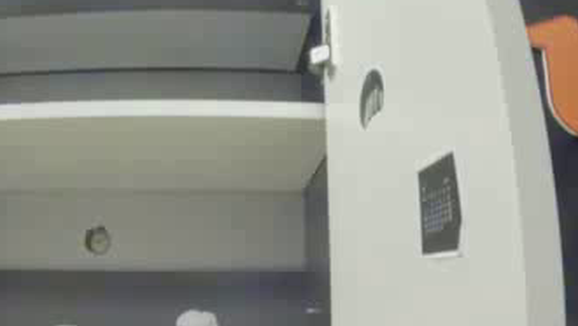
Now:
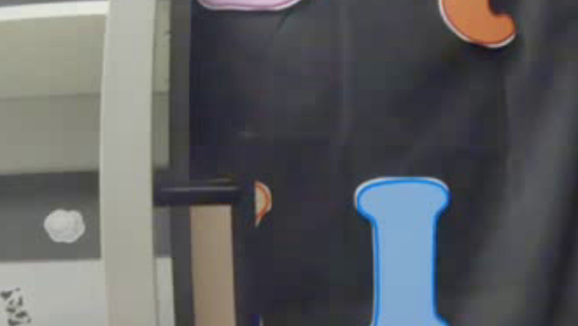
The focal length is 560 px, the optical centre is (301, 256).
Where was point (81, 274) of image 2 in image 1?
out of view
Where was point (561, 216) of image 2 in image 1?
out of view
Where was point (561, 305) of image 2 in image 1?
out of view
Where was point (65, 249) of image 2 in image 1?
out of view
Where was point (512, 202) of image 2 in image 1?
out of view
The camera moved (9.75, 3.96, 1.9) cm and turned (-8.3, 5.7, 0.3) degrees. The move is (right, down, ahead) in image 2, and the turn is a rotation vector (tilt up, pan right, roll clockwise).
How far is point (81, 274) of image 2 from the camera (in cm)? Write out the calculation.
Match in image 1: out of view, so can't triangulate
Depth by eye ≈ 68.3 cm
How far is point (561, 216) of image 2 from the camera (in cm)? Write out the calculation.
Match in image 1: out of view, so can't triangulate
Depth by eye ≈ 82.8 cm
